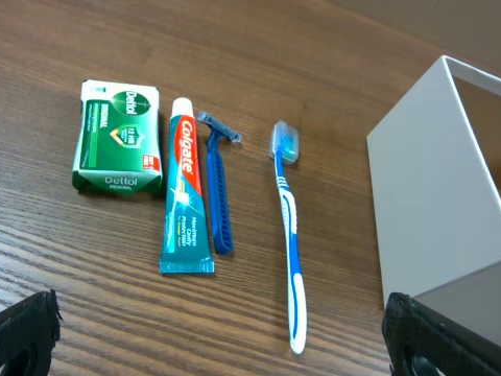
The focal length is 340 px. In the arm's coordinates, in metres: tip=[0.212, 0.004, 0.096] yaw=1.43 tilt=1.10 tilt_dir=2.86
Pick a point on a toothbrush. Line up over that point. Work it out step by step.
Toothbrush: pixel (283, 136)
Going straight down, the gripper lands at: (163, 366)
Gap right in the image: about 0.082 m
Gap up in the image: about 0.183 m
Image right, in the arm's axes = (cos(yaw), sin(yaw)) = (cos(1.43), sin(1.43)) = (0.140, 0.990)
Image up, in the arm's axes = (-sin(yaw), cos(yaw)) = (-0.990, 0.140)
Move = gap right * image right + gap up * image up = 0.082 * (0.140, 0.990) + 0.183 * (-0.990, 0.140) = (-0.170, 0.107) m
New position = tip + move = (0.212, 0.004) + (-0.170, 0.107) = (0.042, 0.111) m
Length of the move = sqrt((-0.170)^2 + 0.107^2) = 0.201 m
Already lined up (within 0.02 m)? 0.201 >= 0.02, so no
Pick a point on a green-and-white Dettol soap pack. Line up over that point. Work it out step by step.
Green-and-white Dettol soap pack: pixel (116, 158)
Going straight down, the gripper lands at: (163, 366)
Gap right in the image: about -0.048 m
Gap up in the image: about 0.114 m
Image right, in the arm's axes = (cos(yaw), sin(yaw)) = (cos(1.43), sin(1.43)) = (0.140, 0.990)
Image up, in the arm's axes = (-sin(yaw), cos(yaw)) = (-0.990, 0.140)
Move = gap right * image right + gap up * image up = -0.048 * (0.140, 0.990) + 0.114 * (-0.990, 0.140) = (-0.120, -0.032) m
New position = tip + move = (0.212, 0.004) + (-0.120, -0.032) = (0.092, -0.028) m
Length of the move = sqrt((-0.120)^2 + (-0.032)^2) = 0.124 m
Already lined up (within 0.02 m)? 0.124 >= 0.02, so no
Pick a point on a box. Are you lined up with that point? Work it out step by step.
Box: pixel (462, 141)
Going straight down, the gripper lands at: (163, 366)
Gap right in the image: about 0.164 m
Gap up in the image: about 0.124 m
Image right, in the arm's axes = (cos(yaw), sin(yaw)) = (cos(1.43), sin(1.43)) = (0.140, 0.990)
Image up, in the arm's axes = (-sin(yaw), cos(yaw)) = (-0.990, 0.140)
Move = gap right * image right + gap up * image up = 0.164 * (0.140, 0.990) + 0.124 * (-0.990, 0.140) = (-0.100, 0.180) m
New position = tip + move = (0.212, 0.004) + (-0.100, 0.180) = (0.112, 0.184) m
Length of the move = sqrt((-0.100)^2 + 0.180^2) = 0.206 m
Lined up (within 0.02 m)? 0.206 >= 0.02, so no
